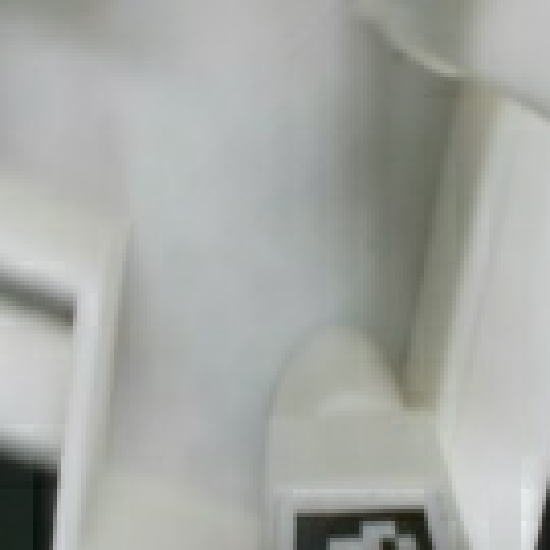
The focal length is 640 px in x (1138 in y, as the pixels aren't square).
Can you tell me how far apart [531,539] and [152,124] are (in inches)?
3.61

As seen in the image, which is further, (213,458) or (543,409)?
(213,458)

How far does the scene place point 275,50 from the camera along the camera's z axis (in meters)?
0.14

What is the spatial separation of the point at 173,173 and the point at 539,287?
7.6cm

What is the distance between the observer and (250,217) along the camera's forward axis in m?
0.14

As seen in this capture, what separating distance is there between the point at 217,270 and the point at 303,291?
0.02 m

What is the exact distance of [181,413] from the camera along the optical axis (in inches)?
5.80

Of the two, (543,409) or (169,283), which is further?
(169,283)

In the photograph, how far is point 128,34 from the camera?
136 mm

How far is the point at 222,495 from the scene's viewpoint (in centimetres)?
15.0

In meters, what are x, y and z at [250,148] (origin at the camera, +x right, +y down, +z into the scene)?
(-0.005, -0.015, 0.139)

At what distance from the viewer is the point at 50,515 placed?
0.15 meters

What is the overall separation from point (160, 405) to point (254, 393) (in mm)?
21

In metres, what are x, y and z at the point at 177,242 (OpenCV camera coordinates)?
(-0.021, -0.004, 0.142)

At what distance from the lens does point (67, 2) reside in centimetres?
13.4

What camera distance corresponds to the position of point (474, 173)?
0.12m

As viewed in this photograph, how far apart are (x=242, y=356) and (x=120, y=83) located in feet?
0.14

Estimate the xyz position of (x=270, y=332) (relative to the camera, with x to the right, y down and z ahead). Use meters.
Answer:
(-0.001, 0.007, 0.145)

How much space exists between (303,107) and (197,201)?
0.083 ft

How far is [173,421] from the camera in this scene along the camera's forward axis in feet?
0.48
